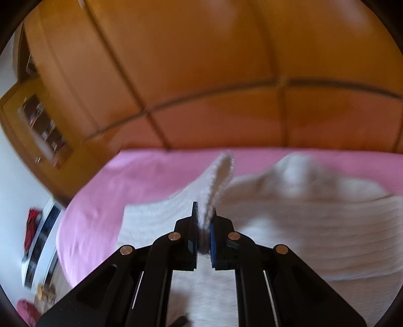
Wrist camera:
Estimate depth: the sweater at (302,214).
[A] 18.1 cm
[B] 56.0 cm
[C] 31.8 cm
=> A
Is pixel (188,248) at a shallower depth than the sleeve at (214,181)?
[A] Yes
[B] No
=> A
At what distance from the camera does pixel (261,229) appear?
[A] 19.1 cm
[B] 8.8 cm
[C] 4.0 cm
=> A
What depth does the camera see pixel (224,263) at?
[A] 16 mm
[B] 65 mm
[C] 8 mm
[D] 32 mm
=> B
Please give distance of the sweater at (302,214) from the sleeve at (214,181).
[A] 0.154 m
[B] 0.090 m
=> A
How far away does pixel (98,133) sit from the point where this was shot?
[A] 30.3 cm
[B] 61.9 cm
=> B
